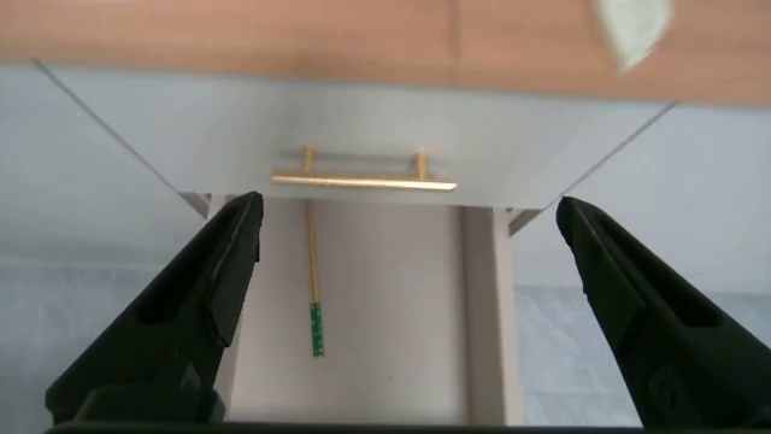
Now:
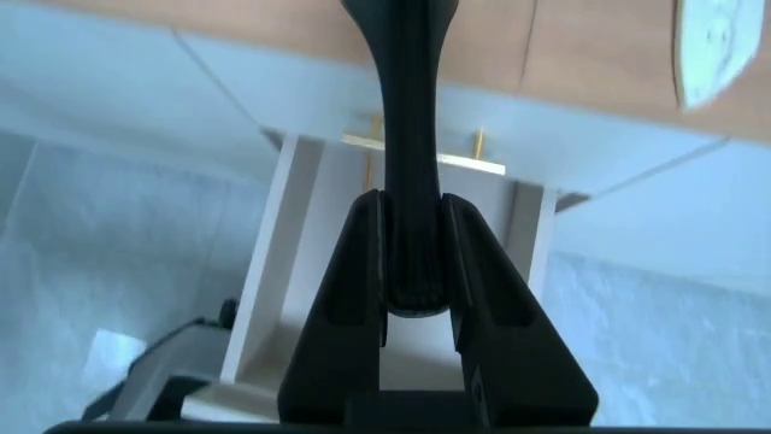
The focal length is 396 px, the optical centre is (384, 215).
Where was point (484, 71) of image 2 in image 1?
[415, 61]
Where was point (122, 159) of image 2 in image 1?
[21, 271]
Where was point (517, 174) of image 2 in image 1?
[465, 197]
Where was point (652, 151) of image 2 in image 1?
[595, 138]
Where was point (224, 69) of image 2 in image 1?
[118, 112]
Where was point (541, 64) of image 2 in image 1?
[472, 48]
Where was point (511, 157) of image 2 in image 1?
[458, 173]
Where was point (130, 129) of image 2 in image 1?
[21, 225]
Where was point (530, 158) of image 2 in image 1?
[476, 174]
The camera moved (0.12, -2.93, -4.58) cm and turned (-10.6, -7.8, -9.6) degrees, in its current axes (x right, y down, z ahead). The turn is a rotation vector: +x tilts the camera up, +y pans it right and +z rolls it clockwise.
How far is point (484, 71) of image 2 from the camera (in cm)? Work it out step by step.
Same point in image 1: (415, 61)
Lens distortion: small
With the camera's turn undone = (415, 61) rotated by (10.6, 7.8, 9.6) degrees = (511, -23)
Shift in y = -23 − 71 = -94 px
Pixels from centre = -23 − 215 = -238 px
Depth = (focal length × move down − pixels from centre × move ahead) ÷ shift = (396 × (-2.93) − (-238) × (-4.58)) ÷ (-94) = (-1160.28 − 1090.04) ÷ (-94) = -2250.32 ÷ (-94) = 23.9 cm
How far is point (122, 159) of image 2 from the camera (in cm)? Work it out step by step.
Same point in image 1: (21, 271)
Lens distortion: small
With the camera's turn undone = (21, 271) rotated by (10.6, 7.8, 9.6) degrees = (110, 145)
Shift in y = 145 − 159 = -14 px
Pixels from centre = 145 − 215 = -70 px
Depth = (focal length × move down − pixels from centre × move ahead) ÷ shift = (396 × (-2.93) − (-70) × (-4.58)) ÷ (-14) = (-1160.28 − 320.6) ÷ (-14) = -1480.88 ÷ (-14) = 105.8 cm
